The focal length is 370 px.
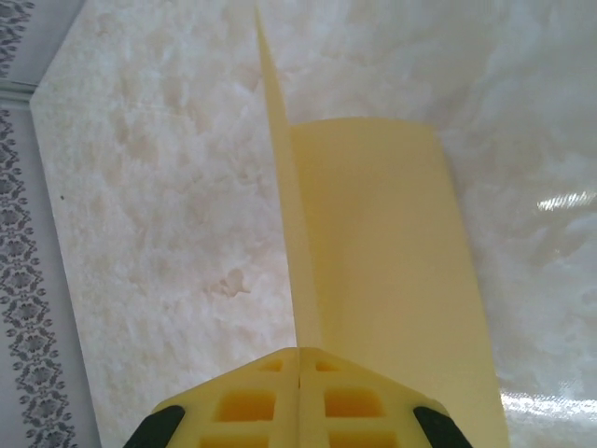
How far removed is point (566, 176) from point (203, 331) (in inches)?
14.40

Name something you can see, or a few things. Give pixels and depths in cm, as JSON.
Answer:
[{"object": "paper", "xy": [382, 261], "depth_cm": 23.8}]

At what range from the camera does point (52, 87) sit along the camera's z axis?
0.629 metres

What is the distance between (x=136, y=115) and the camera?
1.489ft

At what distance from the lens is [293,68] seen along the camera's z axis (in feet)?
0.957

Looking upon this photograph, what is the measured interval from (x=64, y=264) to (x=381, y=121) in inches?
27.00

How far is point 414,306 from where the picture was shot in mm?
231

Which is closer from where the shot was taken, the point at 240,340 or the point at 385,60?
the point at 385,60

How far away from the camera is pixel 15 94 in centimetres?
69.6

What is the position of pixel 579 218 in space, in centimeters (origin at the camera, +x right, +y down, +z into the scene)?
(14.5, -0.5, 18.7)

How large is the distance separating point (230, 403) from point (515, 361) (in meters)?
0.205

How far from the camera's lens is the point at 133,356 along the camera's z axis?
1.785 ft

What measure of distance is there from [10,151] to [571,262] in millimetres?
857

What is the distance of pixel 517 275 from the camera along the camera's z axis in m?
0.208

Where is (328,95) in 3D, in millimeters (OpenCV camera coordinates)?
(22, -99, 273)

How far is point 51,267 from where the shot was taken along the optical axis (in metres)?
0.692

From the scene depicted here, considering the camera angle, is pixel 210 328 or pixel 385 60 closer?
pixel 385 60

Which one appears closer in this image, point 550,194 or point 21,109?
point 550,194
